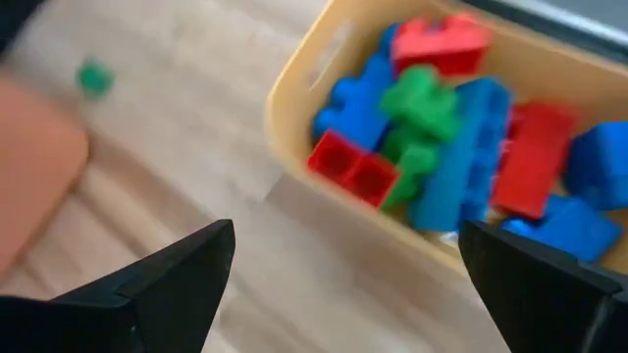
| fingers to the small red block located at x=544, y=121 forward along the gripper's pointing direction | 165 mm |
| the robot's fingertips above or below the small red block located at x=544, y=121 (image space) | below |
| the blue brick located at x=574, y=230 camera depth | 237 mm |
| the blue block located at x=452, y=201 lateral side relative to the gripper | right |
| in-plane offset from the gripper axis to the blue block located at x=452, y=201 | 88 mm right; 45 mm down |
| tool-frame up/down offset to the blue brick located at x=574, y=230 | 65 mm down |
